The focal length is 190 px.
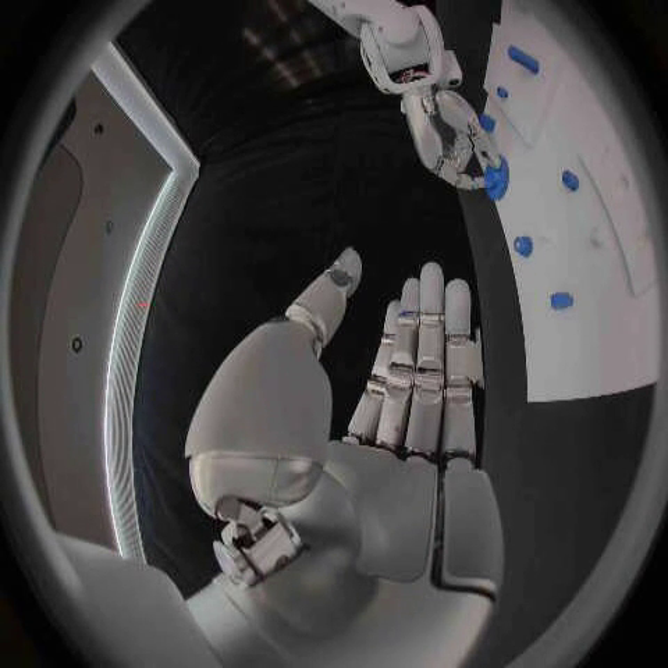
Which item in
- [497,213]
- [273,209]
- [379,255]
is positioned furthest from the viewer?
[273,209]

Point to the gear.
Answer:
(497, 177)

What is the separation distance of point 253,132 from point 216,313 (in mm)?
1309

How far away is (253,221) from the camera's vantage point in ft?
2.918

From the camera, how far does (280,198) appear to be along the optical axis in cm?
88.7

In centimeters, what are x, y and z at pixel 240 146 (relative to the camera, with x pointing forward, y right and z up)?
(118.6, -82.3, 127.3)

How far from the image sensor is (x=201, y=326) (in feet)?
2.616

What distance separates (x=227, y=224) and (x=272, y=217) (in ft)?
1.068

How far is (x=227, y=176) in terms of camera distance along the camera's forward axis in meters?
1.100

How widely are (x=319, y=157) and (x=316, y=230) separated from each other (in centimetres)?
46.2

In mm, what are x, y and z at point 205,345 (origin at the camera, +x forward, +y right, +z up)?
(764, -616, -43)

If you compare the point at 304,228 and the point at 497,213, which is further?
the point at 304,228

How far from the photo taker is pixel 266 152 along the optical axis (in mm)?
1051

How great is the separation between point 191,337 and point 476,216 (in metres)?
1.171

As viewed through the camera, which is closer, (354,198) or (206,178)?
(354,198)

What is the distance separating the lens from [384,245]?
1.894 ft

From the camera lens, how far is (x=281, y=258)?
0.776 meters

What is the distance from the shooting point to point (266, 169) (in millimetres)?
995
